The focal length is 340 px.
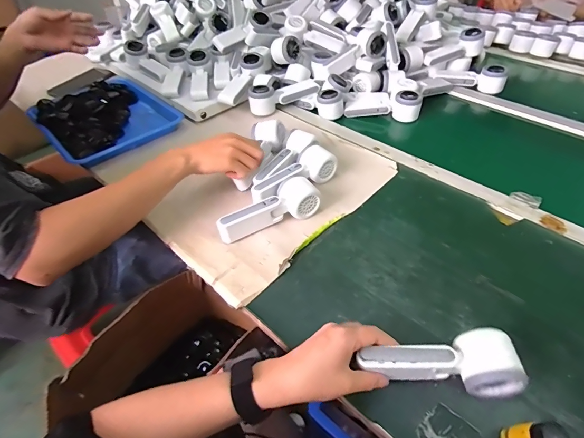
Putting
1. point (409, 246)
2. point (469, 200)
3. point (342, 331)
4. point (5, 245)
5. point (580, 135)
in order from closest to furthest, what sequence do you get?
point (342, 331)
point (5, 245)
point (409, 246)
point (469, 200)
point (580, 135)

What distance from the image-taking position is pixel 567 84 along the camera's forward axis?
3.460 feet

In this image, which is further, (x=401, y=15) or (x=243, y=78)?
(x=401, y=15)

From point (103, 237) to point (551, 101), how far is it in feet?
4.33

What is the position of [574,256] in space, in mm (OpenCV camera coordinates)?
(403, 54, 488)

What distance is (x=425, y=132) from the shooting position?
1020mm

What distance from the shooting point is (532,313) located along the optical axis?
16.94 inches

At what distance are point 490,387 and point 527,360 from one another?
76mm

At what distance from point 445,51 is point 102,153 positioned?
33.42 inches

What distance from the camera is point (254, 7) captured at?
995 millimetres

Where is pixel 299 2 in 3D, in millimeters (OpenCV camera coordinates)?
(20, -590, 939)

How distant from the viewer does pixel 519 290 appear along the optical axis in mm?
458

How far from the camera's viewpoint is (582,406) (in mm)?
361

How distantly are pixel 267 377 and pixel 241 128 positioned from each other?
0.61m

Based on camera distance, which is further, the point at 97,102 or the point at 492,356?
the point at 97,102

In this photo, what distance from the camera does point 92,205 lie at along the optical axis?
45.6 centimetres

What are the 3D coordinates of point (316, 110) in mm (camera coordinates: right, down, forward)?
(57, -255, 808)

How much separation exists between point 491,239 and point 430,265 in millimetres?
111

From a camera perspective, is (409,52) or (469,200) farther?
(409,52)

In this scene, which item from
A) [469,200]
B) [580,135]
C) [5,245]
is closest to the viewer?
[5,245]

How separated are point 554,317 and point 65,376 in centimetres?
84.0

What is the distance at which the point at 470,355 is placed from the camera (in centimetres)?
36.5

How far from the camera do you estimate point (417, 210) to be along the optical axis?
575 millimetres
